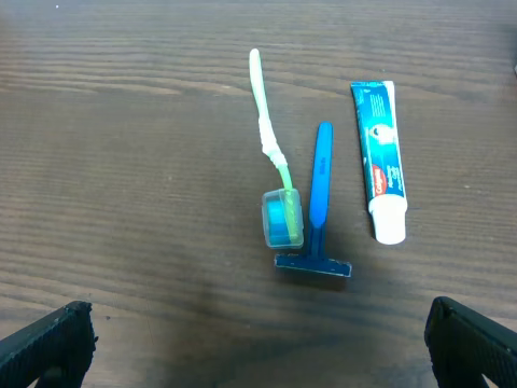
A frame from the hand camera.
**Question:** If only the gripper can be moved, which way, right or left, should it go in the camera image to line up with the toothpaste tube?
**Answer:** right

**Question:** Suppose a robot must pull the toothpaste tube, not push it, so it lines up with the image centre. Which side of the toothpaste tube should the gripper hold, left or right?
**Answer:** left

